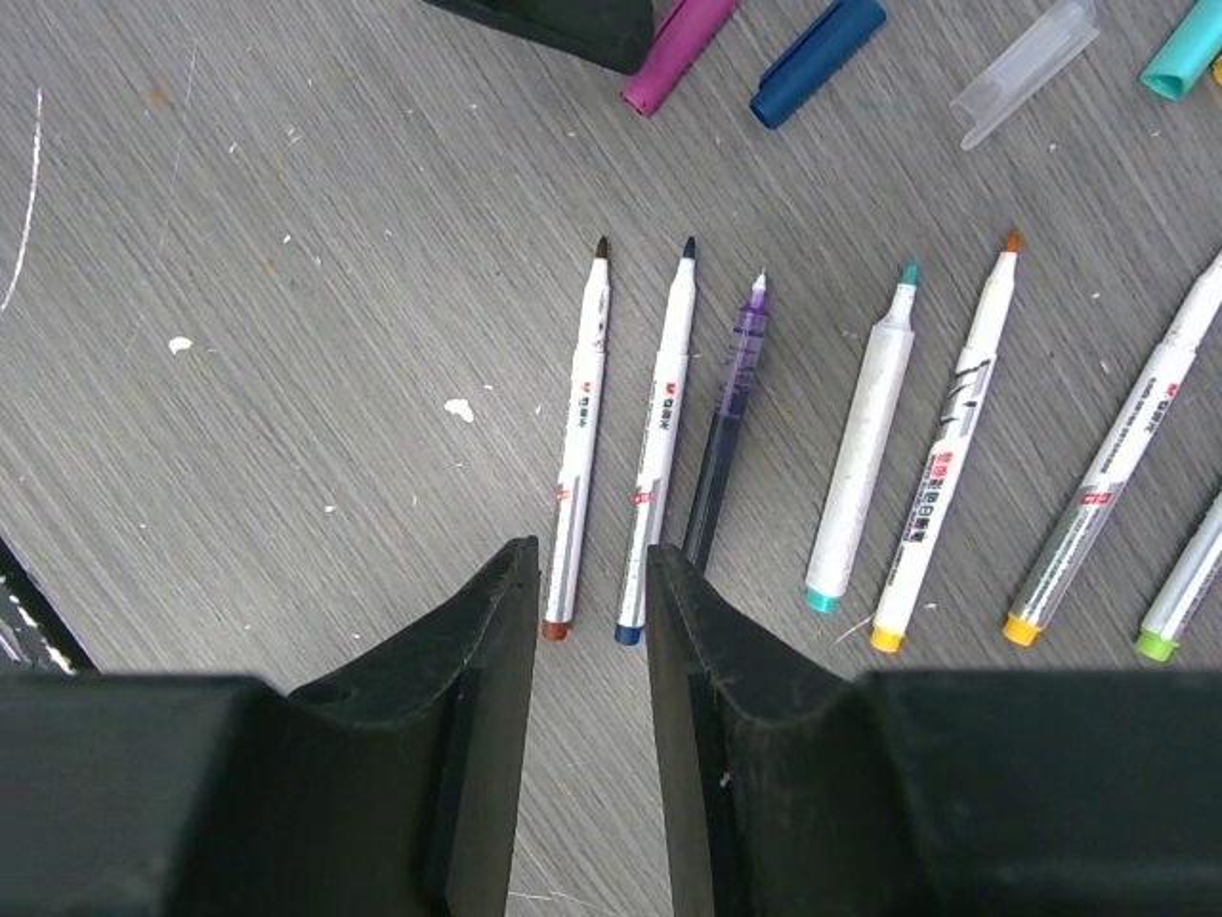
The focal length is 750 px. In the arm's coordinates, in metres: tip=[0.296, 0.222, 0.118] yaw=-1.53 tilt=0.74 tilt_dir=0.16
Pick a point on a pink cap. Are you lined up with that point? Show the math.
Pink cap: pixel (652, 90)
Where the gripper would land if lowered straight down: (629, 474)
Error right in the picture ≈ 0.008 m
Error up in the picture ≈ 0.118 m
Picture right, in the arm's axes = (cos(yaw), sin(yaw)) = (cos(-1.53), sin(-1.53)) = (0.041, -0.999)
Picture up, in the arm's axes = (-sin(yaw), cos(yaw)) = (0.999, 0.041)
Move = error right × picture right + error up × picture up = 0.008 × (0.041, -0.999) + 0.118 × (0.999, 0.041) = (0.118, -0.003) m
Target = tip + move = (0.296, 0.222) + (0.118, -0.003) = (0.414, 0.219) m
Length of the move = √(0.118² + (-0.003)²) = 0.118 m
Lined up (within 0.02 m)? 0.118 ≥ 0.02, so no
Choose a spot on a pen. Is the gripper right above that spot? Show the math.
Pen: pixel (978, 358)
Where the gripper would land if lowered straight down: (629, 474)
Error right in the picture ≈ 0.106 m
Error up in the picture ≈ 0.039 m
Picture right, in the arm's axes = (cos(yaw), sin(yaw)) = (cos(-1.53), sin(-1.53)) = (0.041, -0.999)
Picture up, in the arm's axes = (-sin(yaw), cos(yaw)) = (0.999, 0.041)
Move = error right × picture right + error up × picture up = 0.106 × (0.041, -0.999) + 0.039 × (0.999, 0.041) = (0.043, -0.104) m
Target = tip + move = (0.296, 0.222) + (0.043, -0.104) = (0.339, 0.118) m
Length of the move = √(0.043² + (-0.104)²) = 0.113 m
Lined up (within 0.02 m)? 0.113 ≥ 0.02, so no
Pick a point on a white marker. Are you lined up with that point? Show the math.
White marker: pixel (680, 306)
Where the gripper would land if lowered straight down: (629, 474)
Error right in the picture ≈ 0.017 m
Error up in the picture ≈ 0.054 m
Picture right, in the arm's axes = (cos(yaw), sin(yaw)) = (cos(-1.53), sin(-1.53)) = (0.041, -0.999)
Picture up, in the arm's axes = (-sin(yaw), cos(yaw)) = (0.999, 0.041)
Move = error right × picture right + error up × picture up = 0.017 × (0.041, -0.999) + 0.054 × (0.999, 0.041) = (0.055, -0.015) m
Target = tip + move = (0.296, 0.222) + (0.055, -0.015) = (0.351, 0.207) m
Length of the move = √(0.055² + (-0.015)²) = 0.057 m
Lined up (within 0.02 m)? 0.057 ≥ 0.02, so no
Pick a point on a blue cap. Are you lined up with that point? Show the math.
Blue cap: pixel (795, 77)
Where the gripper would land if lowered straight down: (629, 474)
Error right in the picture ≈ 0.049 m
Error up in the picture ≈ 0.119 m
Picture right, in the arm's axes = (cos(yaw), sin(yaw)) = (cos(-1.53), sin(-1.53)) = (0.041, -0.999)
Picture up, in the arm's axes = (-sin(yaw), cos(yaw)) = (0.999, 0.041)
Move = error right × picture right + error up × picture up = 0.049 × (0.041, -0.999) + 0.119 × (0.999, 0.041) = (0.121, -0.044) m
Target = tip + move = (0.296, 0.222) + (0.121, -0.044) = (0.417, 0.178) m
Length of the move = √(0.121² + (-0.044)²) = 0.129 m
Lined up (within 0.02 m)? 0.129 ≥ 0.02, so no
